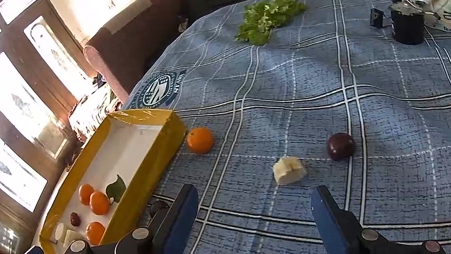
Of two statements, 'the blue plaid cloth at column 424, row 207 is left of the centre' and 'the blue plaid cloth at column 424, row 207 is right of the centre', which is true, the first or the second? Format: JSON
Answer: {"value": "the second"}
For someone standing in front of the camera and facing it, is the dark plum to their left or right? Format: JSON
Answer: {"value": "left"}
